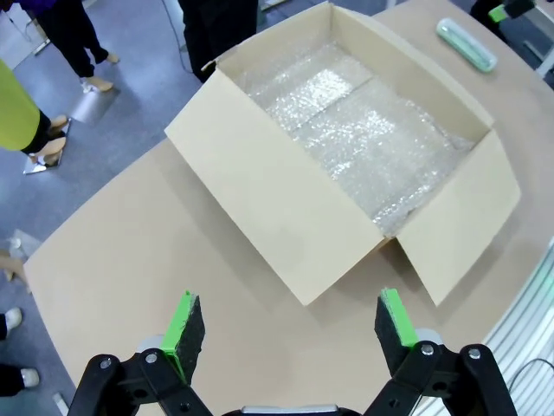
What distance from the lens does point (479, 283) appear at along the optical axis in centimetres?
41.2

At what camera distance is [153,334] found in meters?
0.41

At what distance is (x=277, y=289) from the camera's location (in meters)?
0.43

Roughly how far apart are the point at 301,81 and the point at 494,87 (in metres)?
0.43

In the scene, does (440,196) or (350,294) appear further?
(350,294)

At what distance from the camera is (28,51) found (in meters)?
1.97

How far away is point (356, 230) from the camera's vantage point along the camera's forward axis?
35.1cm

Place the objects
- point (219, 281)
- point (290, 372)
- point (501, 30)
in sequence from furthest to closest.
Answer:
point (501, 30) → point (219, 281) → point (290, 372)

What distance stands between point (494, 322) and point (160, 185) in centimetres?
58.6

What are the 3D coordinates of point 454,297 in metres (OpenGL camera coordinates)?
(0.269, -0.128, -0.409)

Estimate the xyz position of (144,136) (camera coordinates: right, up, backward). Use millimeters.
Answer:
(-734, 422, -1599)

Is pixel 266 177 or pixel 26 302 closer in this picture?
pixel 266 177

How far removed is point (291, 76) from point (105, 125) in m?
1.56

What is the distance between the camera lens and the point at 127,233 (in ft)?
1.52

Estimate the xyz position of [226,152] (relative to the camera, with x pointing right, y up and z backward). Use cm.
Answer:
(-6.8, 8.2, -41.5)

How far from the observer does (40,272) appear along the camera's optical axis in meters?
0.45

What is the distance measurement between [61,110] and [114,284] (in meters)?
1.97

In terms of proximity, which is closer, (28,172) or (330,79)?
(330,79)

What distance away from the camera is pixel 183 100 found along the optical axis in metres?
1.66

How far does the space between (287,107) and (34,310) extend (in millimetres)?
1747

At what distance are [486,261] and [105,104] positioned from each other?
2.06 m

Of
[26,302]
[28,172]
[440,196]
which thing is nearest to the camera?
[440,196]

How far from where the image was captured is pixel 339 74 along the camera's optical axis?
536 mm
